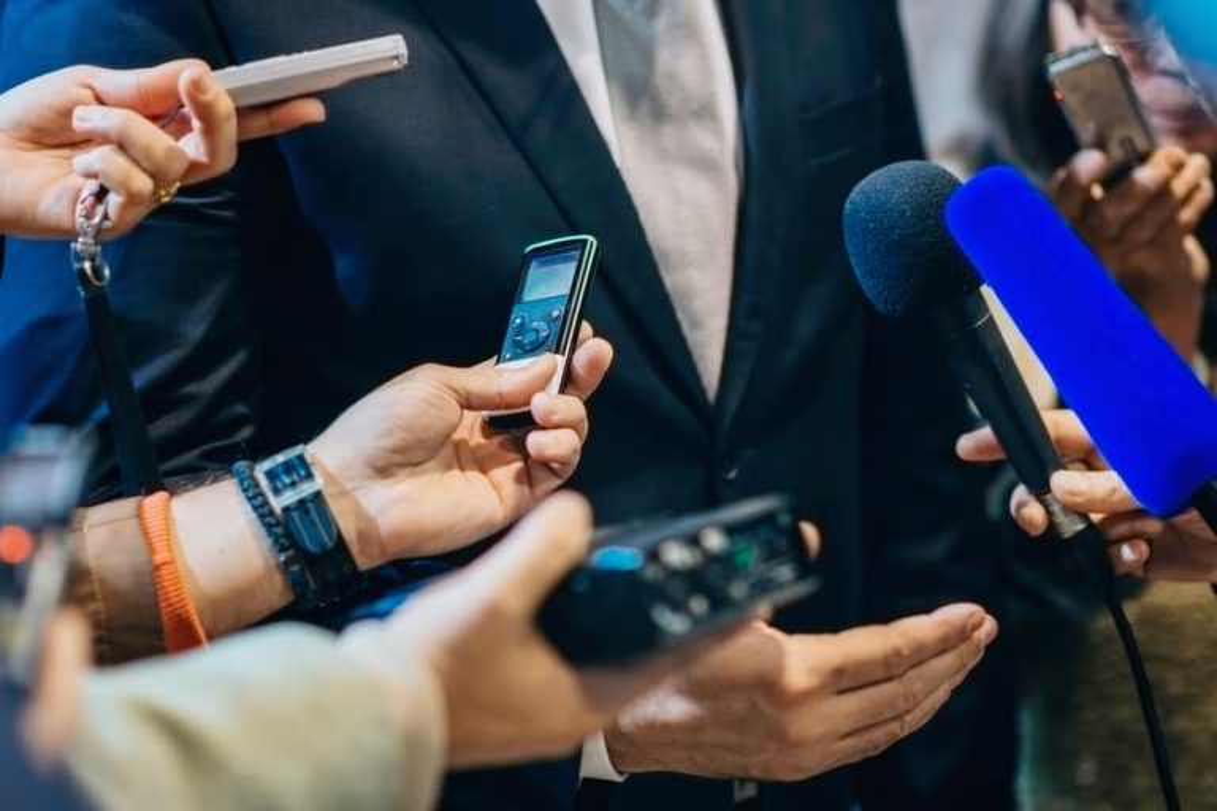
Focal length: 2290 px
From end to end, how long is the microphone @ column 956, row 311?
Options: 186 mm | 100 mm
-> 186 mm
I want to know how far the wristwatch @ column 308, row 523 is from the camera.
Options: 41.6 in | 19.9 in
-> 41.6 in
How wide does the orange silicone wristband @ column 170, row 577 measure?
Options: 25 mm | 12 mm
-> 12 mm
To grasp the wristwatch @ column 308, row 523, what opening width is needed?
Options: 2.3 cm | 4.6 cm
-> 2.3 cm
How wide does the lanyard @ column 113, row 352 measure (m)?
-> 0.011 m
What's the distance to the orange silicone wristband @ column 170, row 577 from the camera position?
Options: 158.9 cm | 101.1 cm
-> 101.1 cm
